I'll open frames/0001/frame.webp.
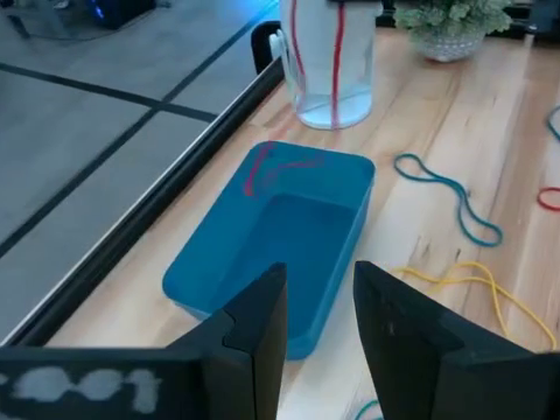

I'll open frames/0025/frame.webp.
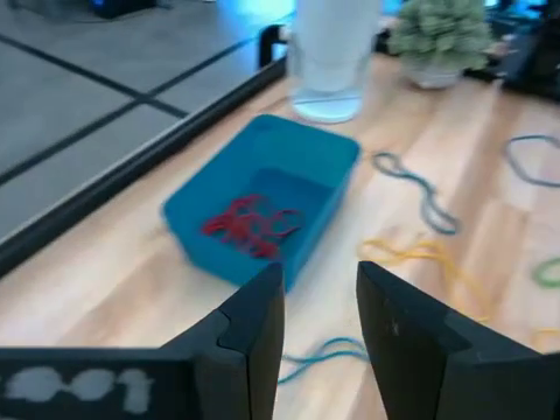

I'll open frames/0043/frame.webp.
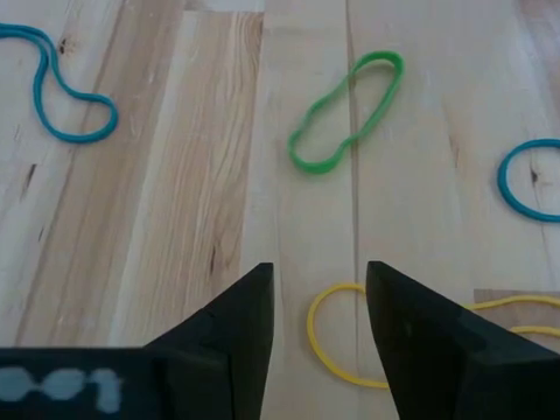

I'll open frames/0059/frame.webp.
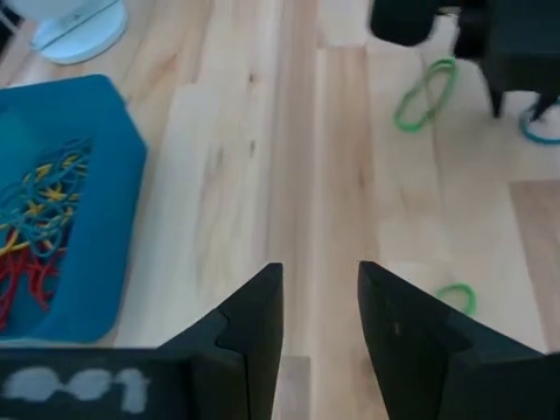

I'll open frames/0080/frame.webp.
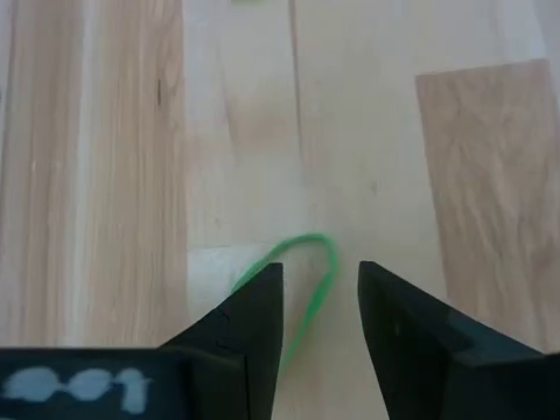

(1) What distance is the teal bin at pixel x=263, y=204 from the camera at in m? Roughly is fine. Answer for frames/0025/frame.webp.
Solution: Approximately 0.4 m.
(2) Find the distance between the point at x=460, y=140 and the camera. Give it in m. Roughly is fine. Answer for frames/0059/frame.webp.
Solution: Depth: 0.3 m.
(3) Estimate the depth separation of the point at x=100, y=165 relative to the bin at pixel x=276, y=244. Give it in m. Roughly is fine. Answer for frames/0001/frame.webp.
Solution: Depth difference is 1.6 m.
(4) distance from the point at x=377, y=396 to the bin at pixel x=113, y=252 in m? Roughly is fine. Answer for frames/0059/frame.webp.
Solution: I get 0.2 m.
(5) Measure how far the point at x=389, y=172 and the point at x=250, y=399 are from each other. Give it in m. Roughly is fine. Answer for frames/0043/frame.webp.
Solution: My estimate is 0.1 m.
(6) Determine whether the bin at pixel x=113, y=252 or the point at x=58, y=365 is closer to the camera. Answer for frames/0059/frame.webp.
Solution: The closer one is the point at x=58, y=365.
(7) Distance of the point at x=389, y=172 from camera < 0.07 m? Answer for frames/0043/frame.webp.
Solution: No.
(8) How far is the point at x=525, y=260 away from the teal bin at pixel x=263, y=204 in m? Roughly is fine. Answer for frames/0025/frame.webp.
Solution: Around 0.3 m, point to point.
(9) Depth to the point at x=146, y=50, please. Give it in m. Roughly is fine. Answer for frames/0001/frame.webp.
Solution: Maybe 2.7 m.
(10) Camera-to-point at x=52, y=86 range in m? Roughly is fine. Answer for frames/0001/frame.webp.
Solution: Looks like 2.6 m.
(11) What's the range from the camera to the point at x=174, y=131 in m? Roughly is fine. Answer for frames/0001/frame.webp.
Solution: I'd estimate 2.0 m.
